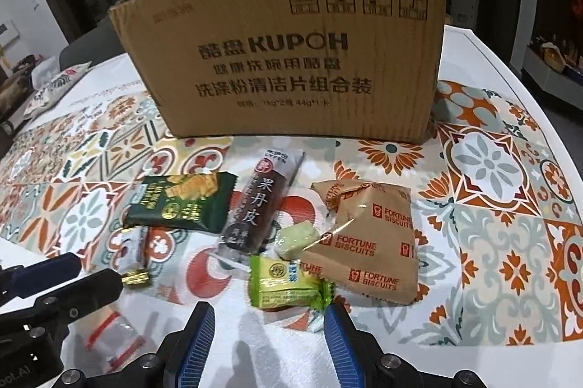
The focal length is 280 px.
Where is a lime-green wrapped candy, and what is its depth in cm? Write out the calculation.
Position in the image: (288, 284)
Edge pixels: (248, 282), (333, 290)
Span in pixels = √((333 - 248)² + (290 - 282)²) = 85 px
Real span ≈ 4.7 cm
Depth = focal length · real span / span in pixels = 280 · 4.7 / 85 = 15.5 cm
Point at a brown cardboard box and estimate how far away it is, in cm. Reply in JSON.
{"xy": [288, 58], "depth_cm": 15.9}
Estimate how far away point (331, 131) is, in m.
0.211
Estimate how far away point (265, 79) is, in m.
0.179
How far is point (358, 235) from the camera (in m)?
0.129
